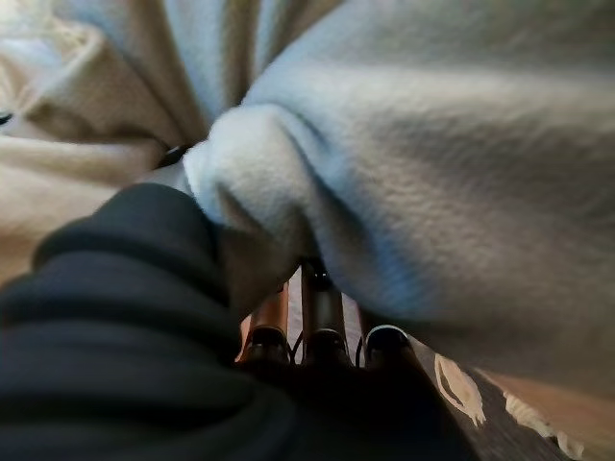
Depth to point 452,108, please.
About 41 millimetres
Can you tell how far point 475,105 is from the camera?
About 39 millimetres
